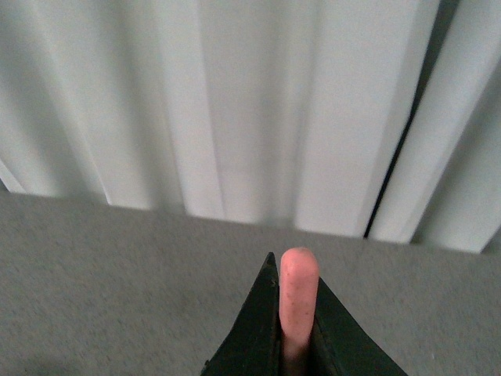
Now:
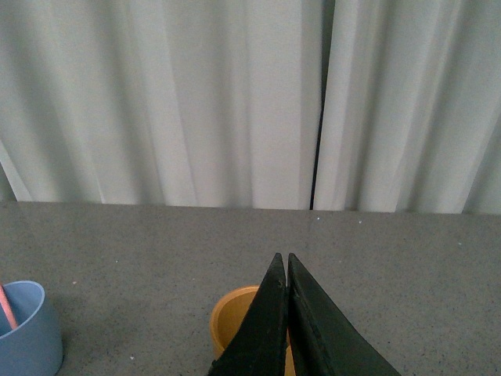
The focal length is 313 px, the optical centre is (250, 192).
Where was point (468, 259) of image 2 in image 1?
out of view
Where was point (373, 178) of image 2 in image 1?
[460, 207]
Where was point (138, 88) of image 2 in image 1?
[151, 65]
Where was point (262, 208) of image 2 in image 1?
[306, 231]
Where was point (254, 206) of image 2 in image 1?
[296, 227]
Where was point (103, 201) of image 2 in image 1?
[109, 202]
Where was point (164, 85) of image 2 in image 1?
[187, 70]
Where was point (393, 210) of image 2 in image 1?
[478, 250]
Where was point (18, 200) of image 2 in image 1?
[10, 190]
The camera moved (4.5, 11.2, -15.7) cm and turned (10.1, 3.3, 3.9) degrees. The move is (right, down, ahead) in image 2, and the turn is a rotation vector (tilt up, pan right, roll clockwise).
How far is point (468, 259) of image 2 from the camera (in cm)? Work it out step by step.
Same point in image 1: out of view, so can't triangulate
Estimated depth ≈ 51.5 cm
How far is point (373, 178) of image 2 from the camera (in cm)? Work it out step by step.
Same point in image 1: (460, 207)
Lens distortion: small
Without the rotation = (460, 207) rotated by (-10.1, -3.3, -3.9) degrees = (441, 248)
Shift in y = 248 - 178 = 70 px
Pixels from centre = 248 - 192 = 56 px
Depth = (focal length × move down - pixels from centre × move ahead) / shift = (313 × 11.2 - 56 × (-15.7)) / 70 = (3505.6 - (-879.2)) / 70 = 4384.8 / 70 = 62.6 cm
